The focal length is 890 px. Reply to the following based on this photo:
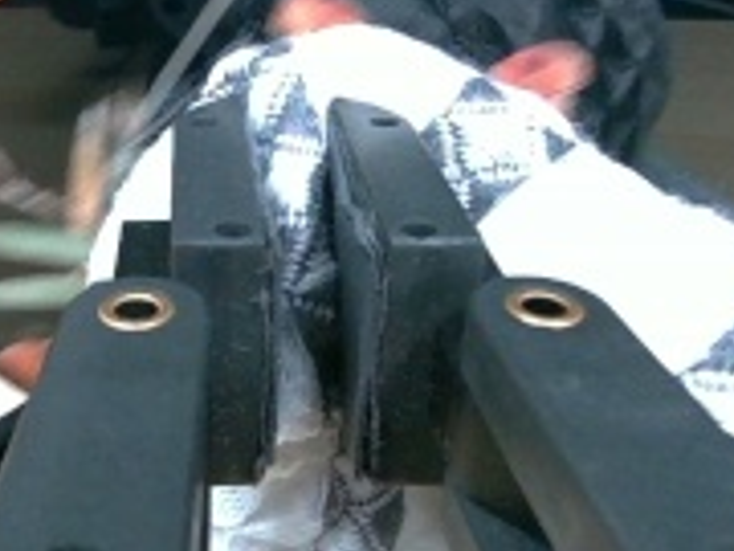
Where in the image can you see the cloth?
(503, 218)

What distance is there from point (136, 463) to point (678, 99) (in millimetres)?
194

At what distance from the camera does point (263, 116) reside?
4.32 inches

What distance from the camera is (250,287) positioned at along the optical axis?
80mm

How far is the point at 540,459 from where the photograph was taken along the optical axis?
65mm

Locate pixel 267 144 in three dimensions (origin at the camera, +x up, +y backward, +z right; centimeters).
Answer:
(1.6, -10.6, -1.2)

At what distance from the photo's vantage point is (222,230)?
0.082 meters

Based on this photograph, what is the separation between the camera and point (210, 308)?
80 millimetres

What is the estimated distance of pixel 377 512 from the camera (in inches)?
3.81

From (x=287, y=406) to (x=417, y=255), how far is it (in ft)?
0.083

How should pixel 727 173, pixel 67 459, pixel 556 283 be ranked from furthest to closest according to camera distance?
pixel 727 173
pixel 556 283
pixel 67 459

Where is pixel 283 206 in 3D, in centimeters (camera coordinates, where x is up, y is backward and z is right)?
(0.8, -10.1, -1.0)

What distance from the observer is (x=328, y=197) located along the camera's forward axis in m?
0.102

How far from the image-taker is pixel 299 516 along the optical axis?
3.79 inches

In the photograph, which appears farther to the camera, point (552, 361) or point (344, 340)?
point (344, 340)

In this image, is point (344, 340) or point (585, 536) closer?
point (585, 536)
